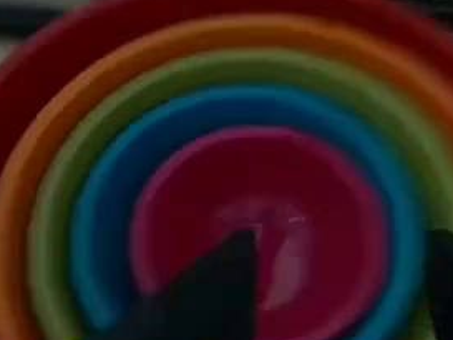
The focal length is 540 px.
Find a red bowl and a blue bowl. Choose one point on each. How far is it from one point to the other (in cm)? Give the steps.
Red bowl: at (263, 179), depth ≈ 25.3 cm
Blue bowl: at (208, 110), depth ≈ 24.7 cm
Offset in the image plane ≈ 4.1 cm
Depth offset = 25.3 - 24.7 = 0.6 cm
Distance = √(offset in the image plane² + depth offset²) = √(4.1² + 0.6²) = 4.1 cm
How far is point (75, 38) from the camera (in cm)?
23.6
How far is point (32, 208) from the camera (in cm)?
21.2
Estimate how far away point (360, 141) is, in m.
0.248
